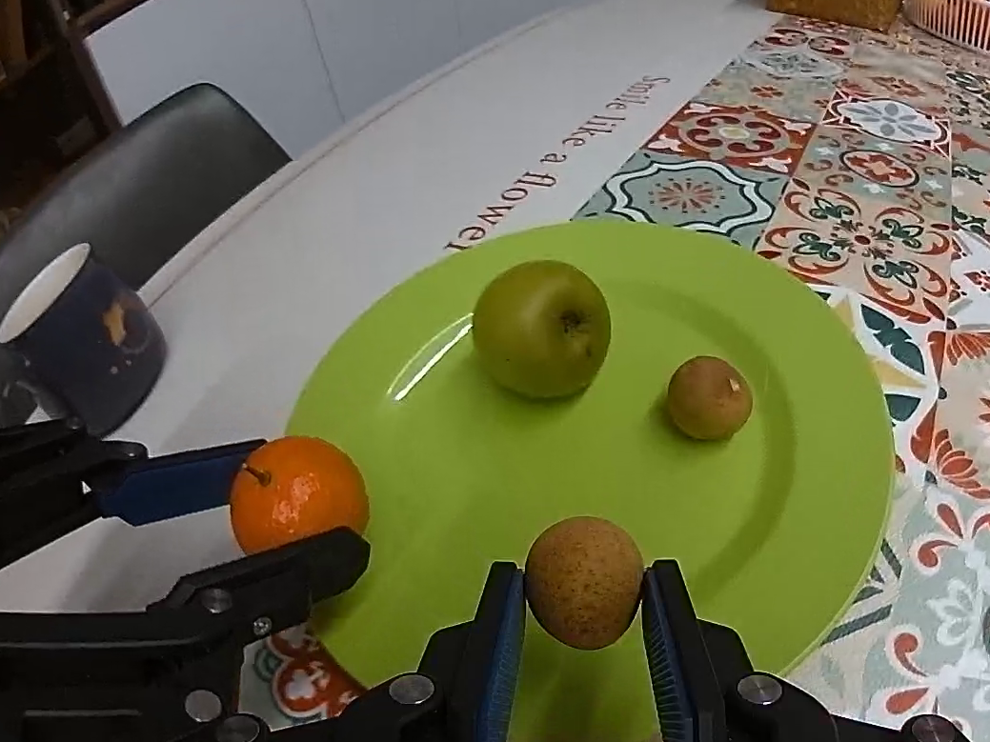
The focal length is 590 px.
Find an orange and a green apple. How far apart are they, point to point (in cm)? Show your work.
Orange: pixel (298, 493), depth ≈ 14.4 cm
Green apple: pixel (540, 328), depth ≈ 19.3 cm
Gap across the image ≈ 8.0 cm
Depth gap = 19.3 - 14.4 = 4.9 cm
Straight-line distance = √(gap across the image² + depth gap²) = √(8.0² + 4.9²) = 9.4 cm
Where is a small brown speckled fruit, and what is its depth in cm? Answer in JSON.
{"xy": [584, 581], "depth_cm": 10.8}
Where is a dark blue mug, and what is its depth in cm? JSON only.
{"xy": [84, 335], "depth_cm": 21.8}
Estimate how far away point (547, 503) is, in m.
0.194
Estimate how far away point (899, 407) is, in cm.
20.6
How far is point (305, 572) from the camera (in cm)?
12.6
